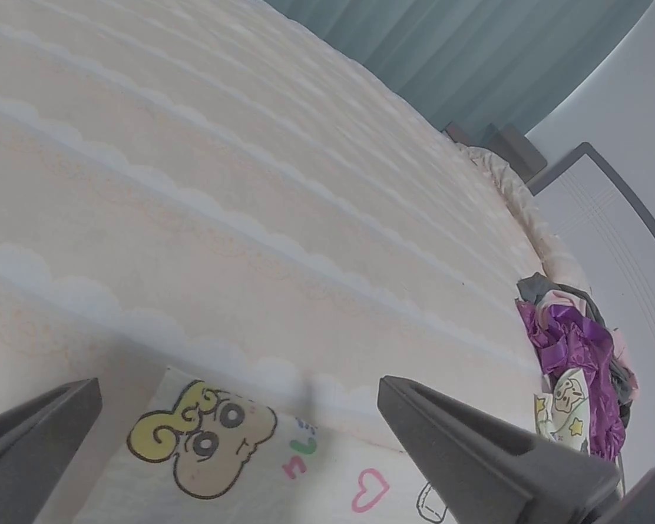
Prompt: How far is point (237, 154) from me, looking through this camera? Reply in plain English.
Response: Point (237, 154) sits about 199 millimetres away.

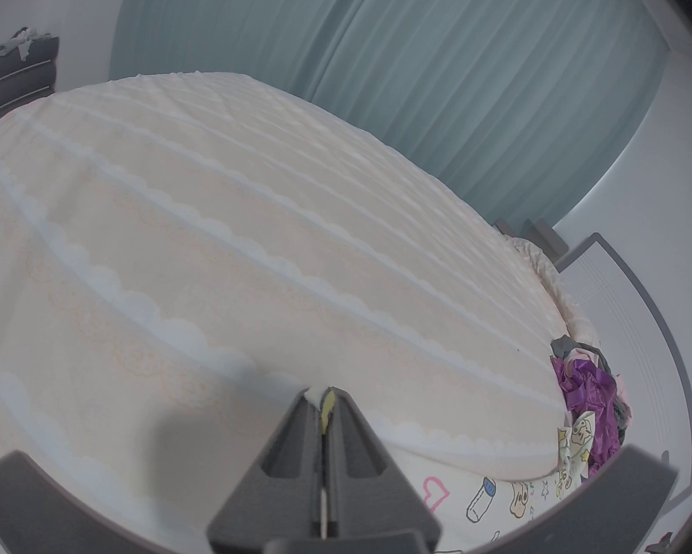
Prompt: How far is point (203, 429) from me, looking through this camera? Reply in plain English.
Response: Point (203, 429) sits about 72 millimetres away.

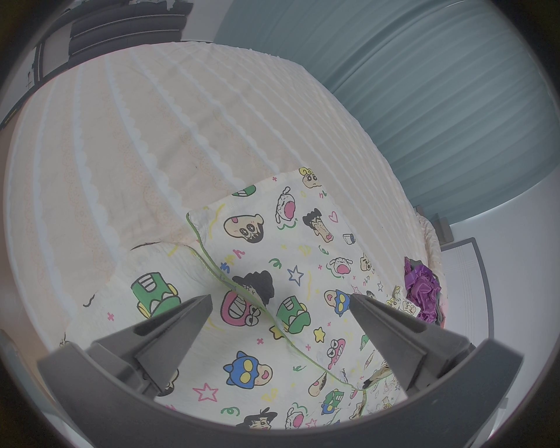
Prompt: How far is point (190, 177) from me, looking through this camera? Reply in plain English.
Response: Point (190, 177) sits about 163 millimetres away.

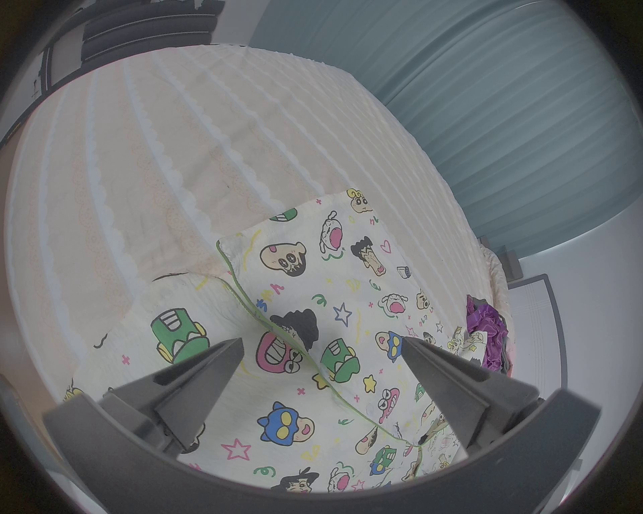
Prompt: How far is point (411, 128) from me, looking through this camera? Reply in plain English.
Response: Point (411, 128) sits about 1018 millimetres away.

